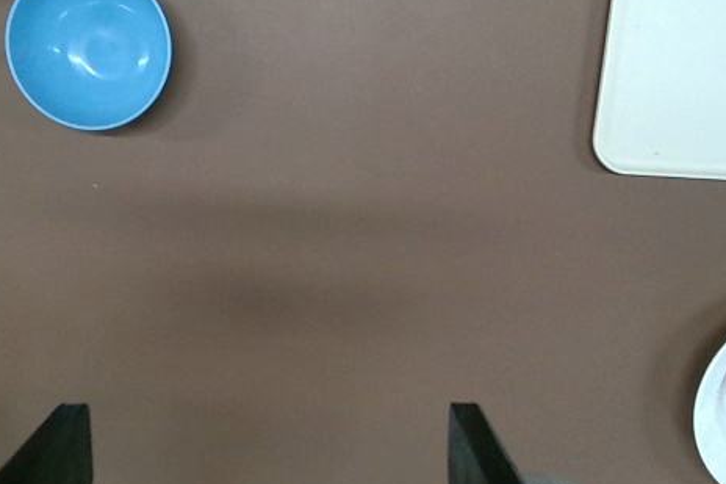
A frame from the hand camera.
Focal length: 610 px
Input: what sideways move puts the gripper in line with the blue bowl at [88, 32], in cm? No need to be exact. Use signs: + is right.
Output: -18
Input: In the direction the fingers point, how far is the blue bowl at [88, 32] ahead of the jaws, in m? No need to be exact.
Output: 0.37
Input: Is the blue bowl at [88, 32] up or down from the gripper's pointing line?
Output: up
